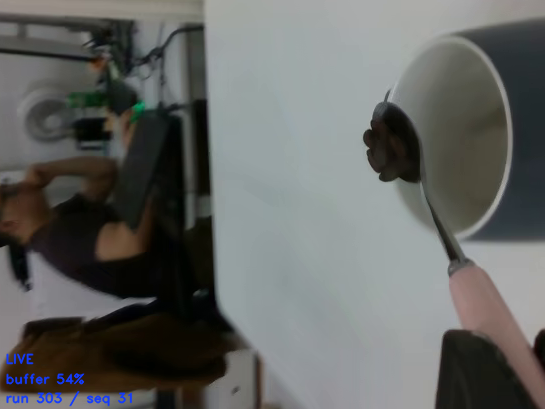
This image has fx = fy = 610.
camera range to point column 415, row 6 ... 395 mm.
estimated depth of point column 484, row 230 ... 225 mm.
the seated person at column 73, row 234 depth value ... 1997 mm.
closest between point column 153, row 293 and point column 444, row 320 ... Point column 444, row 320.
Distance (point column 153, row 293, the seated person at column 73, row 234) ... 325 mm.
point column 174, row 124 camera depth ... 1314 mm.
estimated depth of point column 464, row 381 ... 105 mm.
